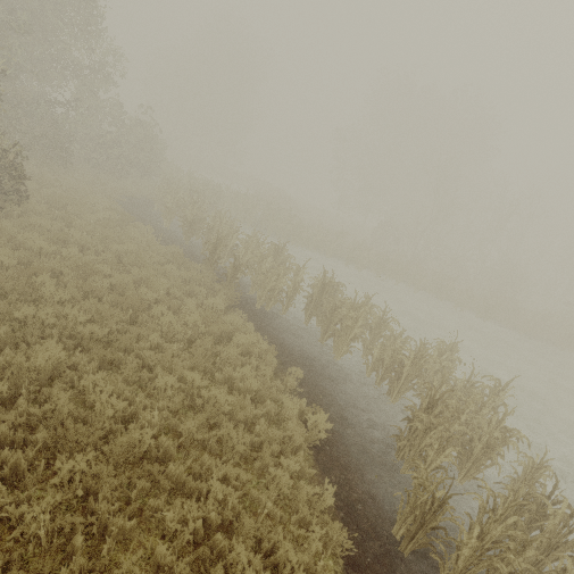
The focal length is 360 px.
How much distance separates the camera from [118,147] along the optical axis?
2196cm

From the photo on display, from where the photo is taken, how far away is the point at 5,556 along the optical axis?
372 cm

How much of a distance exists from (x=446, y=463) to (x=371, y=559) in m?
3.85

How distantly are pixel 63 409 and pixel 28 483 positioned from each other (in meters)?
1.01

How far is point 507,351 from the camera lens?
19943 millimetres

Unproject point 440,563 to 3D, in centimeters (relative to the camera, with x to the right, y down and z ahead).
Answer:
(220, 398, 526)

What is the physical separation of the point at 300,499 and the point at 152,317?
551 cm

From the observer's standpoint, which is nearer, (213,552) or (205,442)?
(213,552)

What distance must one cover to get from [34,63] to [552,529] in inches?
1062

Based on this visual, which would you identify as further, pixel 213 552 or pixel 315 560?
pixel 315 560

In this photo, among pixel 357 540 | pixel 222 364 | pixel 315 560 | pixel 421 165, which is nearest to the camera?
pixel 315 560

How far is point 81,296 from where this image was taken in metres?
8.19

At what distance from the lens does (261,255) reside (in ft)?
42.5

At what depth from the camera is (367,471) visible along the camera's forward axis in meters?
7.09

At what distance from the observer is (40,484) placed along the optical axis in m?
4.51

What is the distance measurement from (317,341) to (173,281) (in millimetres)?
4915

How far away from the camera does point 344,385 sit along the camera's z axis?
982cm

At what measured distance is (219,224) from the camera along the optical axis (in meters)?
15.9

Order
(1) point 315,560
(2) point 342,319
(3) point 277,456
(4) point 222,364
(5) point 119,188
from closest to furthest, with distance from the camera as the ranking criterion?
(1) point 315,560 → (3) point 277,456 → (4) point 222,364 → (2) point 342,319 → (5) point 119,188

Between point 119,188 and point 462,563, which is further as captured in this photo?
point 119,188
